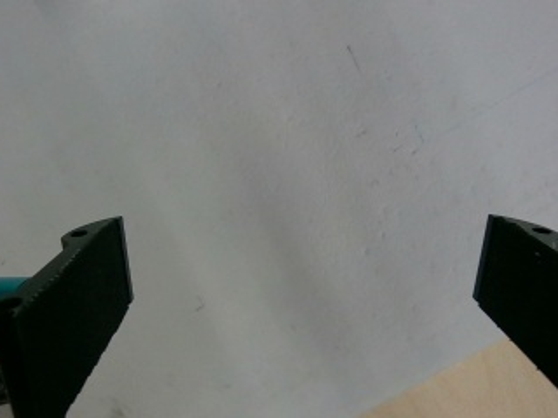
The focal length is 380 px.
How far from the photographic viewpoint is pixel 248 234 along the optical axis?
0.204m

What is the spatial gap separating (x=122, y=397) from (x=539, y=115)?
0.909 ft

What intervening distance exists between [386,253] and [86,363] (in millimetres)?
167

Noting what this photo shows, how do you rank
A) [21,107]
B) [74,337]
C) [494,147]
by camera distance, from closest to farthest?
[74,337] < [21,107] < [494,147]

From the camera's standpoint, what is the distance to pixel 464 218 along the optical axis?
213mm

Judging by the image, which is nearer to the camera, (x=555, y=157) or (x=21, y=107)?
(x=21, y=107)

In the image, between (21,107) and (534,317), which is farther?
(21,107)

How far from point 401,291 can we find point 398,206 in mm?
48

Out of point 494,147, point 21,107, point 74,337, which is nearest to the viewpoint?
point 74,337

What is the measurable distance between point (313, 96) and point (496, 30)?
0.338ft

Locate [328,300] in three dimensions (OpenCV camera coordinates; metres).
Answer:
(0.027, 0.051, 0.211)

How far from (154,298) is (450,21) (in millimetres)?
216

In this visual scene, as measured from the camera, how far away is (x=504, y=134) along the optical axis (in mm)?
210

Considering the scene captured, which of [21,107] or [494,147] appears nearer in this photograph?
[21,107]

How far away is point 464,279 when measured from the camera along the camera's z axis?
216mm

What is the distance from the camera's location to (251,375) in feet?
0.697

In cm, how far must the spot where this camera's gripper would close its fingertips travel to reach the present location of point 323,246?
9.9

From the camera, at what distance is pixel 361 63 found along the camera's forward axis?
20.0cm

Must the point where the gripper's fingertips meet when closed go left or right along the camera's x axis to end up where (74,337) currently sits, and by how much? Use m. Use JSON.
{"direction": "left", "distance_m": 0.044}

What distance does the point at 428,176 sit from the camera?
209mm

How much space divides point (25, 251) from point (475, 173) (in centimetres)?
24.7

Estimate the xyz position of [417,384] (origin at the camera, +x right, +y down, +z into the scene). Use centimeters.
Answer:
(7.9, 10.1, 22.1)

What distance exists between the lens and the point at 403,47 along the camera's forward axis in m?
0.201

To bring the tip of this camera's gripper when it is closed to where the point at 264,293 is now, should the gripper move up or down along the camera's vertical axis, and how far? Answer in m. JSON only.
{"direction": "down", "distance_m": 0.040}

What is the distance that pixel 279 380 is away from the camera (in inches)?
8.42

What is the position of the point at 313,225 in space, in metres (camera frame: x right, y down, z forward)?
(0.018, 0.009, 0.206)

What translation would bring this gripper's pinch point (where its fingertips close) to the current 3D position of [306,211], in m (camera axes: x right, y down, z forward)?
(0.011, -0.005, 0.093)
